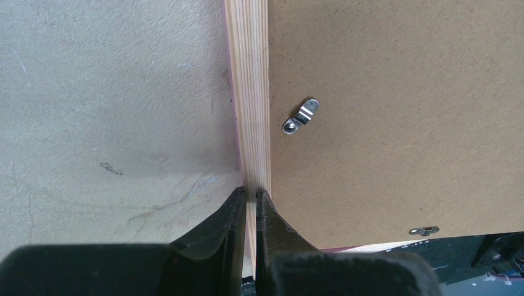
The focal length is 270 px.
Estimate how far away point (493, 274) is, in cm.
38.5
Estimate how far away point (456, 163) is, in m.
0.171
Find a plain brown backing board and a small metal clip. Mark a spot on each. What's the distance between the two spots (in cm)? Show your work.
Plain brown backing board: pixel (403, 160), depth ≈ 16.3 cm
Small metal clip: pixel (308, 109), depth ≈ 13.2 cm
Offset in the image plane ≈ 6.9 cm
Depth offset = 16.3 - 13.2 = 3.1 cm
Distance = sqrt(offset in the image plane^2 + depth offset^2) = sqrt(6.9^2 + 3.1^2) = 7.6 cm
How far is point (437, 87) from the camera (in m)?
0.136
